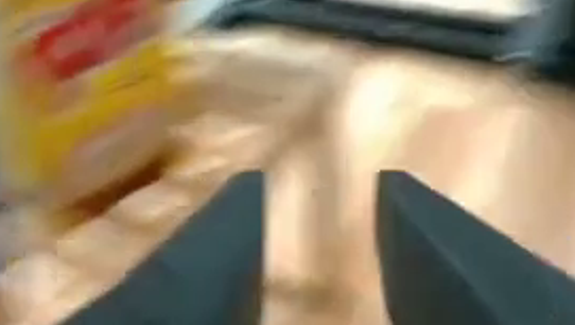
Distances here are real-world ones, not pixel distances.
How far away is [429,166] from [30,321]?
396 mm

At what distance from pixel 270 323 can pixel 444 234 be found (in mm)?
381

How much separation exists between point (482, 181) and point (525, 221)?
51 mm

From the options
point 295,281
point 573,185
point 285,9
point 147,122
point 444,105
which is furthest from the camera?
point 285,9

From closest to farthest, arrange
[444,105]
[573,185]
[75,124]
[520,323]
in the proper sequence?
1. [520,323]
2. [75,124]
3. [573,185]
4. [444,105]

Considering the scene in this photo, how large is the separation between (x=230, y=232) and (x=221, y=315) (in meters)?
0.02

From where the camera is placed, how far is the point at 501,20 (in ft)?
2.49

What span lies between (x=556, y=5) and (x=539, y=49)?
5.1cm

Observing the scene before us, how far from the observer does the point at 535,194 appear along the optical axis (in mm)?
543

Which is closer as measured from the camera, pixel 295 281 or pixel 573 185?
pixel 295 281

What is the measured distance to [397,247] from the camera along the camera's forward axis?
0.10 meters

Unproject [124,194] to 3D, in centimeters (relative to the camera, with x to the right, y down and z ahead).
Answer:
(-6.7, 1.3, 28.3)

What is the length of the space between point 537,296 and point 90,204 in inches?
8.93

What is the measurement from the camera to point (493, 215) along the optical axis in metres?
0.53

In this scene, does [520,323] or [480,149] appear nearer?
[520,323]

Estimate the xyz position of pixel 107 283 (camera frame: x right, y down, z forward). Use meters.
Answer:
(-0.066, 0.043, 0.254)

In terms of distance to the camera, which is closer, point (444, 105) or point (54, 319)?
point (54, 319)

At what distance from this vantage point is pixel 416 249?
3.42 inches

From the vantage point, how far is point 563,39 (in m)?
0.65

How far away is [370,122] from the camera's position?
63.1 cm

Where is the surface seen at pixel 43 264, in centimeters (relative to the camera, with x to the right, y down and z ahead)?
(-9.2, 3.8, 26.2)

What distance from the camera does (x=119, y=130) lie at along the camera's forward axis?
26.6 cm

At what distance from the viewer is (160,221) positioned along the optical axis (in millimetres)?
280
